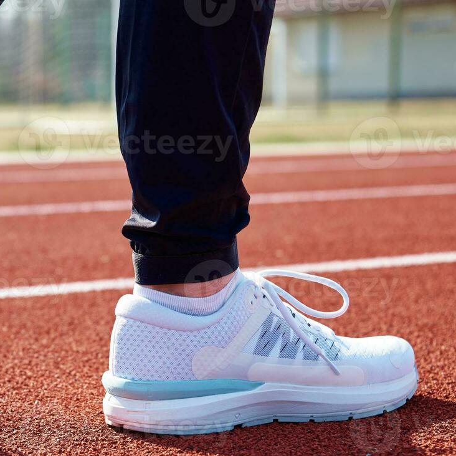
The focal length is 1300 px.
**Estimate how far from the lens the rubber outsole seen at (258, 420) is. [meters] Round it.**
roughly 1.17 m

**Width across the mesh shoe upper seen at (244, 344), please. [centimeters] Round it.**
roughly 9 cm

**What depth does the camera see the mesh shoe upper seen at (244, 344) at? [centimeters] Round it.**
roughly 116 cm

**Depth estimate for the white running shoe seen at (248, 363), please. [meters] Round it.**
roughly 1.16 m

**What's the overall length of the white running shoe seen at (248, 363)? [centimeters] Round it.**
roughly 27 cm

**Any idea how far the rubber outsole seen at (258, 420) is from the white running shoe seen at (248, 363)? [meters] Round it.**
roughly 0.06 m

